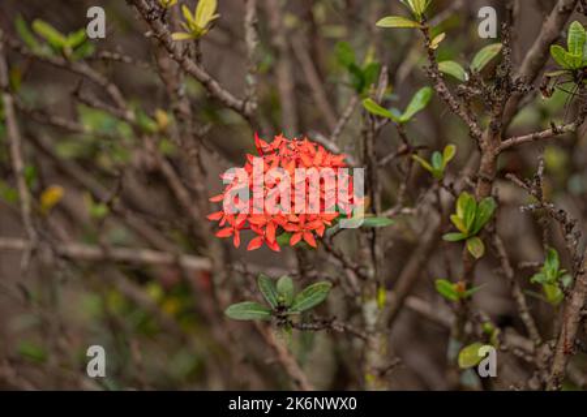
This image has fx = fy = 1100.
**Question:** teleop here, will the green leaf seen at (248, 312) fit between the pads at 2 cm open? (Y/N)
**Answer:** Y.

**Question:** Measure longest side of the leafy sprout seen at (279, 300). Roughly is fine.
**Answer:** 5 cm.

**Question:** The ixora flower seen at (287, 194) to the leafy sprout seen at (279, 300), how far? Roughly is fine.
**Answer:** 7 cm.

**Question:** Along its longest axis, how long is the ixora flower seen at (287, 194)? Roughly is fine.
**Answer:** 7 cm.

